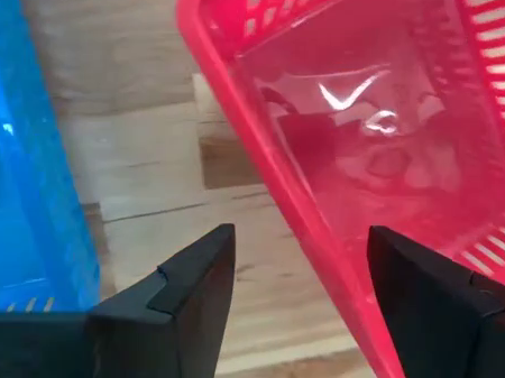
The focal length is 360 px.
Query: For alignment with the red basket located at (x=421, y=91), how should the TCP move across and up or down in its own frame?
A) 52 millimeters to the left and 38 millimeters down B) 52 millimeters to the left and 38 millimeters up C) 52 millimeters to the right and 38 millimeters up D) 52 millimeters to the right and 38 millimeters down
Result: C
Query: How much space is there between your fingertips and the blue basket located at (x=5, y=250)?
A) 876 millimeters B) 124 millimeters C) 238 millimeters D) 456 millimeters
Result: B
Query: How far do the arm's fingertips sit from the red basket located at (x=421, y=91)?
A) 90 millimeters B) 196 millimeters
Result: A
